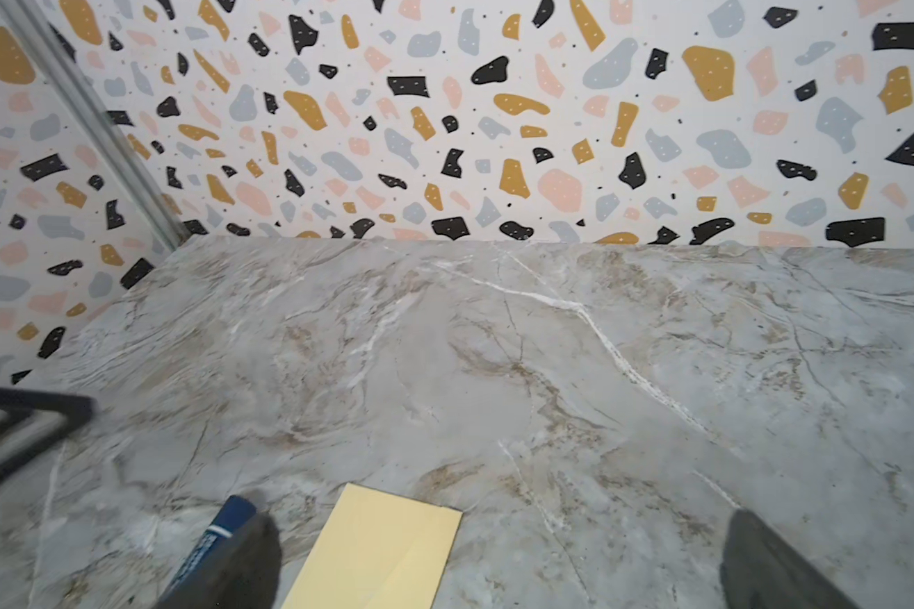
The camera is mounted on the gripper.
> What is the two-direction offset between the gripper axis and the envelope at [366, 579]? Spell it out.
ten centimetres to the left and twenty-six centimetres down
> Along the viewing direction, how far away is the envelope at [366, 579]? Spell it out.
thirty-four centimetres
